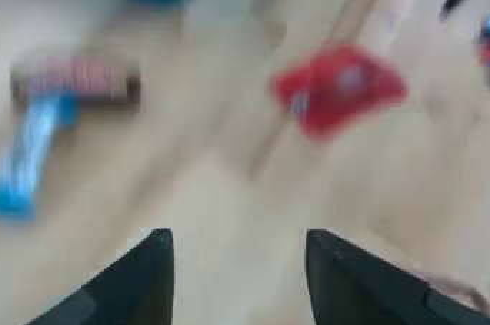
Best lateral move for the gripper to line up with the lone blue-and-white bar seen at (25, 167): left.
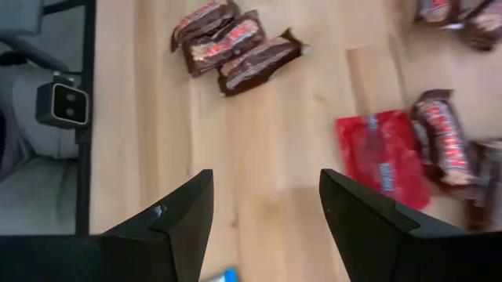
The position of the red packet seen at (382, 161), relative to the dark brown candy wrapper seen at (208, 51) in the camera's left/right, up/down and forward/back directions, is 16.5 centimetres right, 11.7 centimetres down and 5.1 centimetres back.
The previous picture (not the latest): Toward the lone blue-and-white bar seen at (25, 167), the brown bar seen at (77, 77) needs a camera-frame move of 2.6 centimetres left, 6.3 centimetres down and 2.9 centimetres back.
